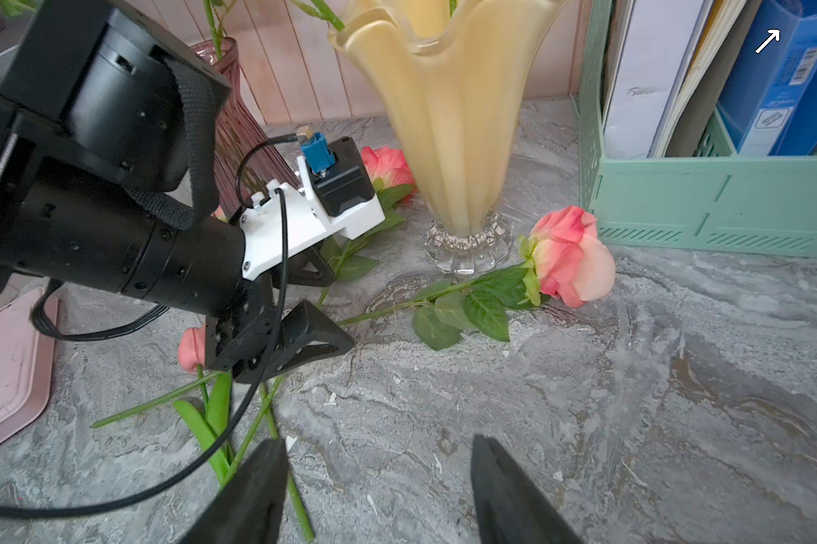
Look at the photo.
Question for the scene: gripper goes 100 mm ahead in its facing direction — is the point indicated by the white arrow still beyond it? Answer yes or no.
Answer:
Yes
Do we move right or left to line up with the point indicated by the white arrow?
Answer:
Right
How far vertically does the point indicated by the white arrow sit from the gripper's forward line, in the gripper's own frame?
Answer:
Up: 108 mm
